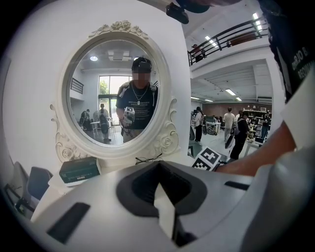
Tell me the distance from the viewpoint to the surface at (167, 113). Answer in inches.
14.2 inches

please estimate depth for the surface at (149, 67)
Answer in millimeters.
312 millimeters

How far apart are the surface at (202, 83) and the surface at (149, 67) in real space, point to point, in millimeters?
3585 millimeters

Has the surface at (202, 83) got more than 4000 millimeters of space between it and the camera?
no

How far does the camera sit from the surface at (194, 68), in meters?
2.081 meters

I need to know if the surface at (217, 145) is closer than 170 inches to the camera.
yes

